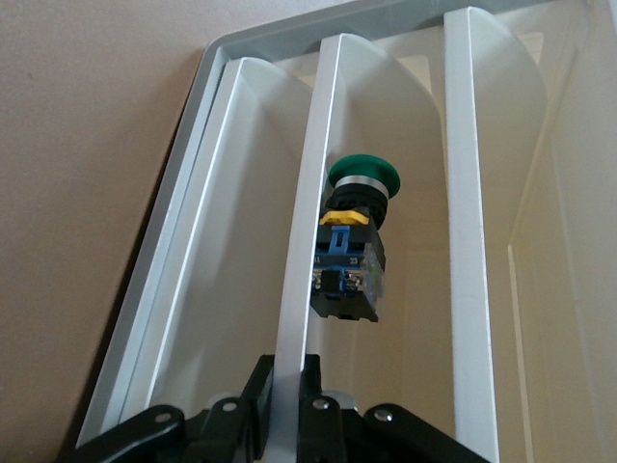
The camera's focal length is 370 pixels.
Camera distance of the green-capped button seen at (355, 240) (cm)? Answer: I'd say 15.9cm.
Camera distance of pixel (331, 26) (cm)? Answer: I'd say 21.1cm.
Camera distance of pixel (119, 332) (cm)? Answer: I'd say 16.8cm.
Camera distance of pixel (344, 113) (cm)? Answer: I'd say 23.1cm.
Camera distance of pixel (104, 111) (cm)? Answer: I'd say 17.0cm.
Camera distance of pixel (168, 410) (cm)? Answer: I'd say 11.3cm.
